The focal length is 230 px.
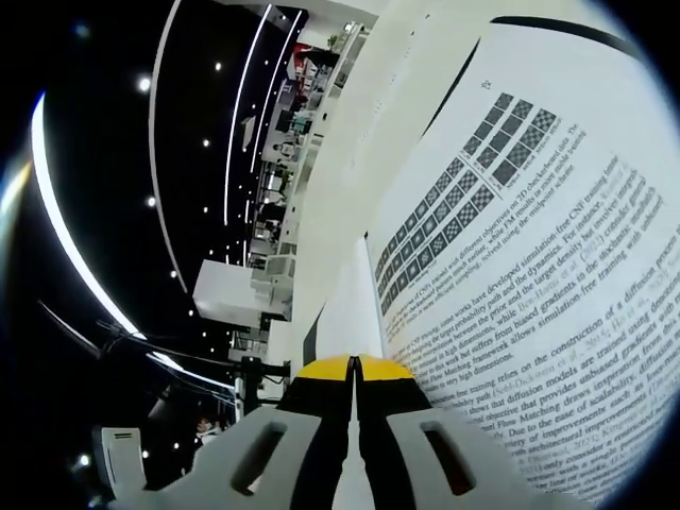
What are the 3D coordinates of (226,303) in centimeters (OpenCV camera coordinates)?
(-234.3, 82.9, 378.8)

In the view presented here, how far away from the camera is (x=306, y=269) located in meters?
0.506

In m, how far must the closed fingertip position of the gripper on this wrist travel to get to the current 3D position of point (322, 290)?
0.203

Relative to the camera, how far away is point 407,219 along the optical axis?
118 millimetres

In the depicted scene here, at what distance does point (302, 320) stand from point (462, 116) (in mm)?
448

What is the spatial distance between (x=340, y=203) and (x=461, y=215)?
249mm

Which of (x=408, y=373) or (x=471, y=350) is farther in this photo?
(x=408, y=373)

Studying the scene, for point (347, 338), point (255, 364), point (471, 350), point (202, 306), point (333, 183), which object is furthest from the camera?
point (202, 306)

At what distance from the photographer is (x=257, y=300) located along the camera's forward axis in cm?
399.5

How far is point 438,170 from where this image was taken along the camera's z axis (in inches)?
3.90

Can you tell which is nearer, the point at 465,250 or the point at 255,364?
the point at 465,250

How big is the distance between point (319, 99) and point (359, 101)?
10.180 ft

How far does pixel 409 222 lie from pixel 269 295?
4058 millimetres

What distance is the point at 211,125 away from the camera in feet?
10.169

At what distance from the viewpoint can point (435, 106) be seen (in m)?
0.120

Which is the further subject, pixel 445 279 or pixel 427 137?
pixel 427 137

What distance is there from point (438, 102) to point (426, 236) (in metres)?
0.100

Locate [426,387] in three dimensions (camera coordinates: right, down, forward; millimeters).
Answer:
(32, 52, 77)

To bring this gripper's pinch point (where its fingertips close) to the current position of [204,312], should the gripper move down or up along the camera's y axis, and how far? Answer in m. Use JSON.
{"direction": "down", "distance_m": 1.086}

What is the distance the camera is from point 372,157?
0.724 ft

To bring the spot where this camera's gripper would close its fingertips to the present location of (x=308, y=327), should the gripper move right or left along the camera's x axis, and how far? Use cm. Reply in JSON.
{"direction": "left", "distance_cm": 7.5}

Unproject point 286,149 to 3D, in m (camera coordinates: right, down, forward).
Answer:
(-1.642, -2.892, 5.192)

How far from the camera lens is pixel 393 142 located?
176mm

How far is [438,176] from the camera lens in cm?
9.9

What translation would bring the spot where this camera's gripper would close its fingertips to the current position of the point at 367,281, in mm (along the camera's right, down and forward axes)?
(8, -47, 28)

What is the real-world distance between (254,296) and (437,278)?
173.43 inches

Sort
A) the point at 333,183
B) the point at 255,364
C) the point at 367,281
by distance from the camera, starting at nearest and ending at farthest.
the point at 367,281, the point at 333,183, the point at 255,364
